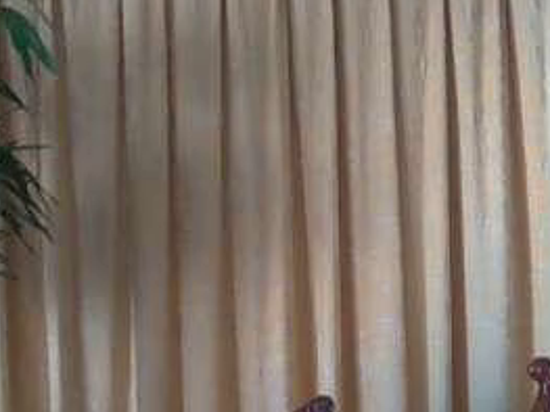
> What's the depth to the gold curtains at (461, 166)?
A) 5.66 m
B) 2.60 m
B)
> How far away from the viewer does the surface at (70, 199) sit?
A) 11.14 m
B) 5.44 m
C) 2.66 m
C)
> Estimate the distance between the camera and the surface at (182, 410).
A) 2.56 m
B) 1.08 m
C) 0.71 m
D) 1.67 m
A)
